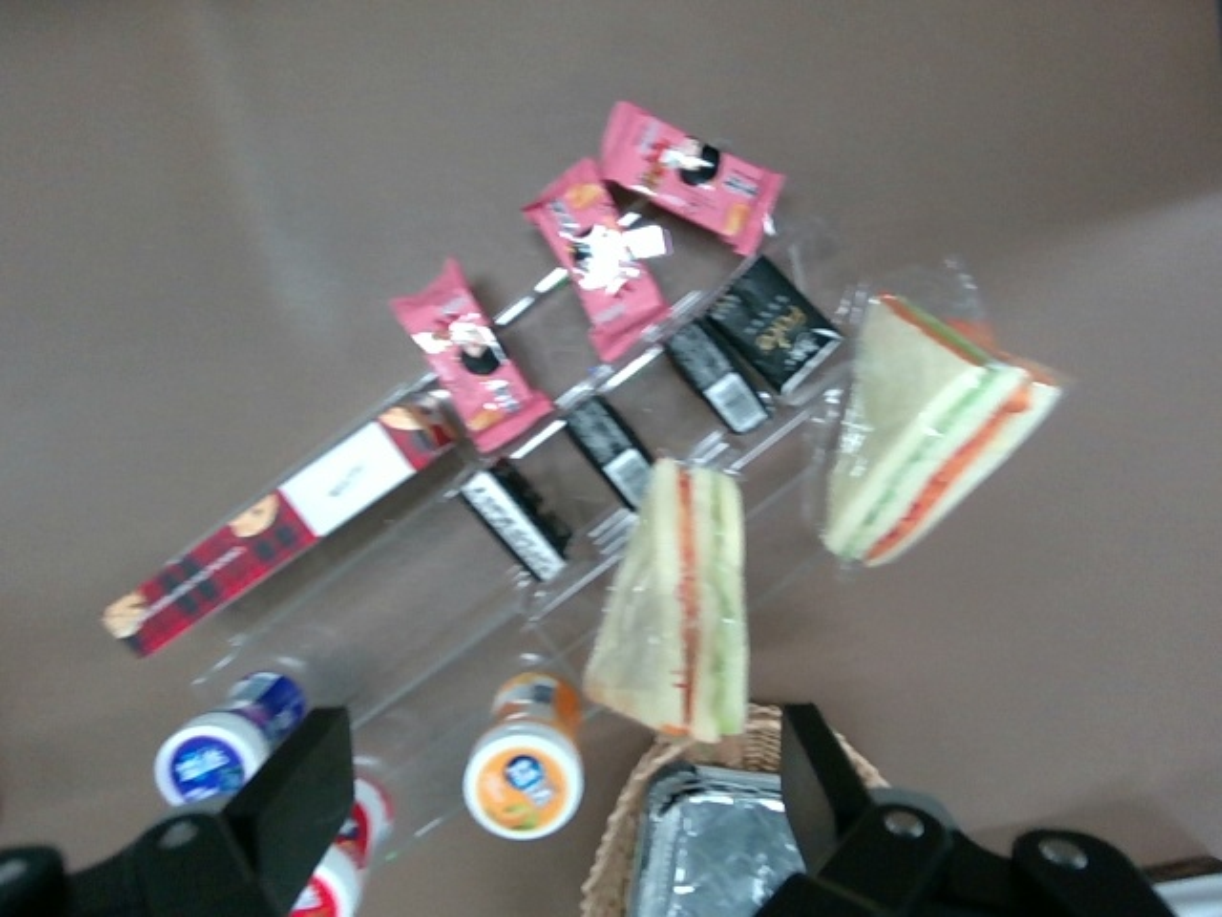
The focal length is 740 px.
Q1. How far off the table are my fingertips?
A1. roughly 16.5 in

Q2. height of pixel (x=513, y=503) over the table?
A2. roughly 5.7 in

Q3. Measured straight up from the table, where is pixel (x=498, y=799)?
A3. roughly 9.1 in

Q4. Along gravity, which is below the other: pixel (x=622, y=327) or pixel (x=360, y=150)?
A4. pixel (x=360, y=150)

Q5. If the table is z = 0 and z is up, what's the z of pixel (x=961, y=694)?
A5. roughly 0.0 in

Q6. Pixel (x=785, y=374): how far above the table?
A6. roughly 4.7 in

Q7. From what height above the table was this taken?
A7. roughly 22.3 in

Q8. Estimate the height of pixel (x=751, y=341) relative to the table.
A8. roughly 4.8 in

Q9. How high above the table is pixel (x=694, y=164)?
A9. roughly 2.6 in

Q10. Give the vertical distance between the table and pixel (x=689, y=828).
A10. roughly 2.6 in

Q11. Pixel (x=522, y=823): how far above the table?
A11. roughly 9.0 in

